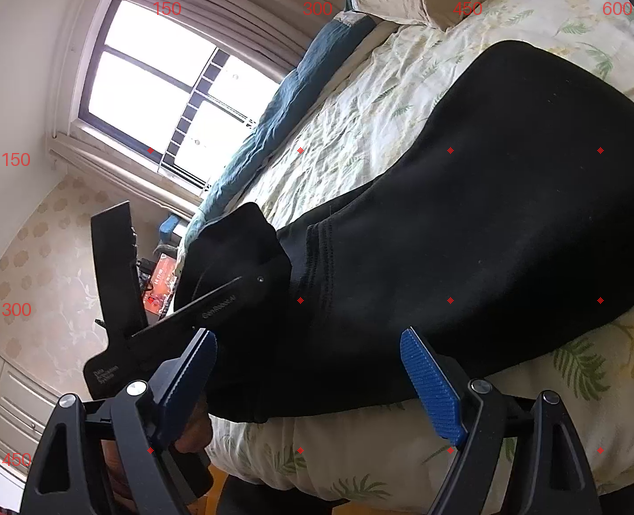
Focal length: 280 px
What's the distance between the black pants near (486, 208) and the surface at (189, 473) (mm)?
Just about 241 millimeters.
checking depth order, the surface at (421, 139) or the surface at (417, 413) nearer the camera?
the surface at (417, 413)
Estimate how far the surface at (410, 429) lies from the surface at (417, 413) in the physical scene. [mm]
Approximately 10 millimeters.
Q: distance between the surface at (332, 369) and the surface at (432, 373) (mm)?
Roughly 90 millimeters.
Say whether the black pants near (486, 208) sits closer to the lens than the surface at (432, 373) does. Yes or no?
No
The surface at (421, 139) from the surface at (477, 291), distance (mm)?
I'd say 116 millimeters.
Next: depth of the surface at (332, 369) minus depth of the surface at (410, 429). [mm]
Just about 41 millimeters.
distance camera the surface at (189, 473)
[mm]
It's roughly 131 millimeters from the lens.
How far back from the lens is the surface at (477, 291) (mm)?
About 96 millimeters from the camera.
